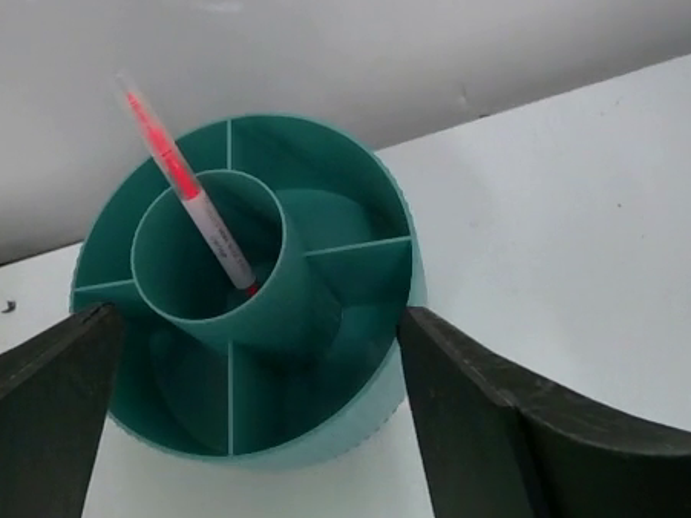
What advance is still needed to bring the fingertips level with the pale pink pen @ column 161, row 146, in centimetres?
Approx. 7.7cm.

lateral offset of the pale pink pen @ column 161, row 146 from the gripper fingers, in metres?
0.037m to the left.

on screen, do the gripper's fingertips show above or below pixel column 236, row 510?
Above.

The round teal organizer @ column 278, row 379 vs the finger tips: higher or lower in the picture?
Lower.

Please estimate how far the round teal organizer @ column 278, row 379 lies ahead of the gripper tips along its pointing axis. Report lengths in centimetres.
Approx. 3.6cm.

